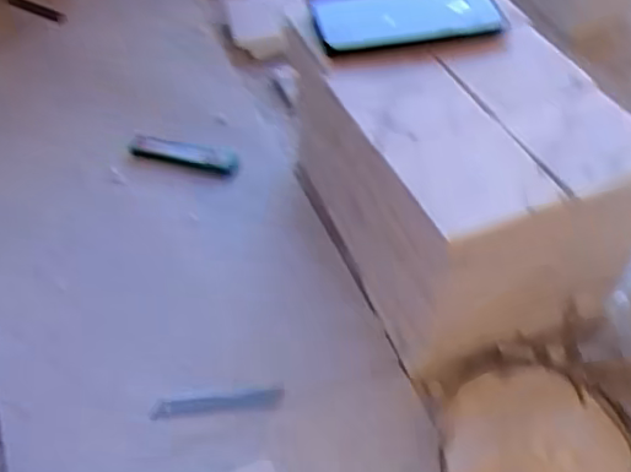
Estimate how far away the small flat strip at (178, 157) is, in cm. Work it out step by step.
Edge pixels: (130, 142), (238, 166)
Physical span ≈ 11.8 cm
Span in pixels = √((238 − 130)² + (166 − 142)²) = 111 px
Focal length ≈ 740 px
Distance from the camera = focal length × physical span ÷ span in pixels = 740 × 11.8 ÷ 111 = 78.7 cm
